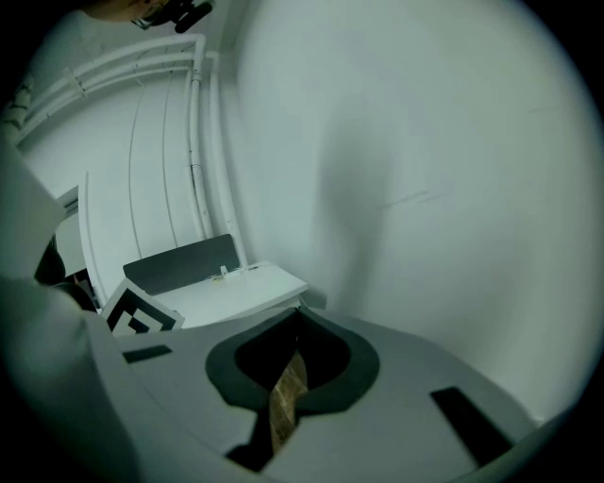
> I'd like the distance from the camera to point (x=285, y=150).
0.585m.
> Please report the distance between the lens and point (x=240, y=245).
0.940m.
> Need depth of point (x=323, y=217) from the camera.
0.504m.
